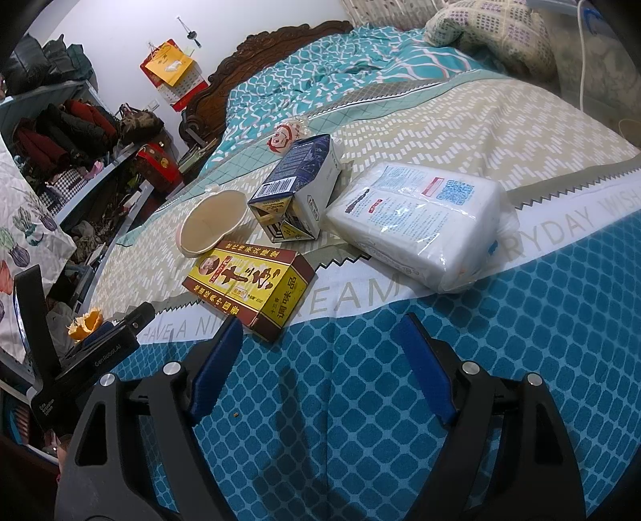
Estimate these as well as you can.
Which is nearest the camera out of the point at (233, 98) and the point at (338, 123)? Answer in a sentence. Answer: Looking at the point at (233, 98) and the point at (338, 123), the camera sits closer to the point at (338, 123).
Is the point at (477, 323) nearer to the camera than the point at (204, 132), or the other way round? Answer in a sentence. Answer: Of the two, the point at (204, 132) and the point at (477, 323), the one nearest the camera is the point at (477, 323).
Camera distance of the point at (250, 121)? Answer in a sentence. Answer: Seen from the camera, the point at (250, 121) lies at a depth of 87.2 centimetres.
